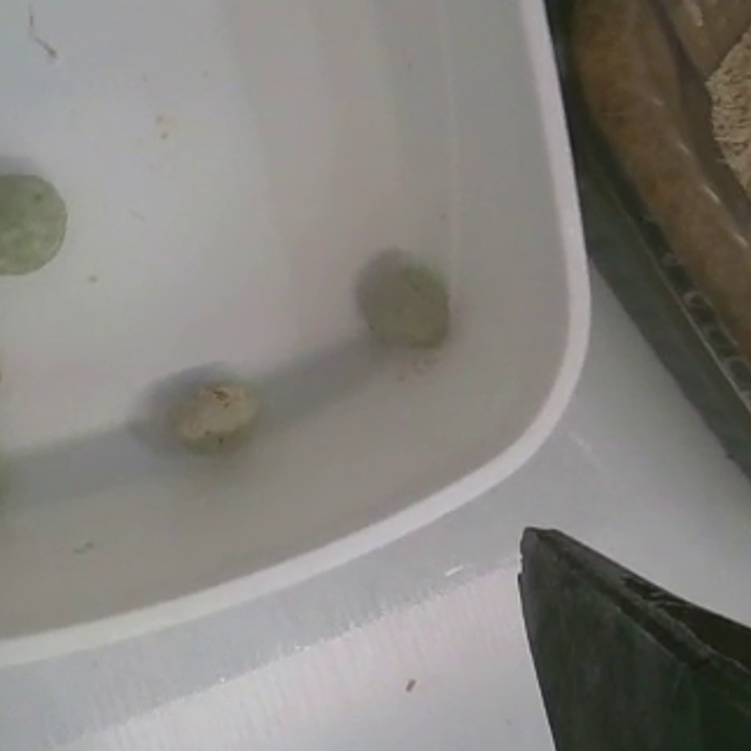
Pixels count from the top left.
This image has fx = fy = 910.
Q1. Find: distance between gripper tips and the white tub at pixel 269,85. Measure in centimetres.
A1. 23.9 cm.

